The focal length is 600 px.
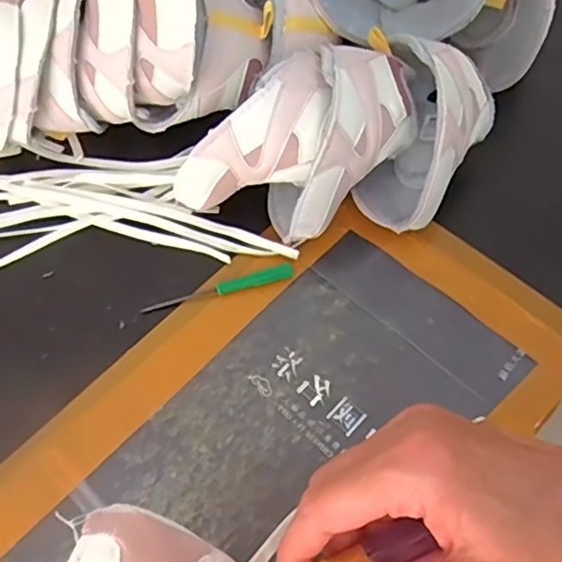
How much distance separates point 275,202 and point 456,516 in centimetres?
25.9

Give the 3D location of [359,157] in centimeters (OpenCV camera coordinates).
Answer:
(4.7, -7.4, 36.1)

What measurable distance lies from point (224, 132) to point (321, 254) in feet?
0.332

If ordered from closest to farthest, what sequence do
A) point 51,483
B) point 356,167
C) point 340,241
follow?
point 51,483 < point 356,167 < point 340,241

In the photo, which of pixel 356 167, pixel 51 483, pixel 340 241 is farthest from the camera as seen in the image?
pixel 340 241

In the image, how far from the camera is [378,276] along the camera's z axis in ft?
1.267

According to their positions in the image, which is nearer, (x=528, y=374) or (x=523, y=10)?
(x=528, y=374)

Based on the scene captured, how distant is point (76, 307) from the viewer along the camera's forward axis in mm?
387

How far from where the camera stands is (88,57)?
37.5 cm

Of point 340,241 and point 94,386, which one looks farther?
point 340,241

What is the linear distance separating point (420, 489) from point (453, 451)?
0.017 meters

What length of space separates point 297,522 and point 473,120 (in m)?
0.276

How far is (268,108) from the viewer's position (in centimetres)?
34.9

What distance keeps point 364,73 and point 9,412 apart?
0.959 feet

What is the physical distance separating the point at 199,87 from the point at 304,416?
0.228 metres

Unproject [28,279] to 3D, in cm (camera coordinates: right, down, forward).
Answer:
(-16.6, -0.1, 39.5)

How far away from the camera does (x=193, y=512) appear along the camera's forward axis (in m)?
0.319

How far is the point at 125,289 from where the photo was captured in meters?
0.393

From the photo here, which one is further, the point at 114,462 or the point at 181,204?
the point at 181,204

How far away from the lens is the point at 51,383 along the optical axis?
36.3 cm

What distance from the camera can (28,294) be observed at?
0.390 m

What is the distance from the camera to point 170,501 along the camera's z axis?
1.053 ft

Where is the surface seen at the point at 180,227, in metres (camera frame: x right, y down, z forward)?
(-0.068, -0.036, 0.407)
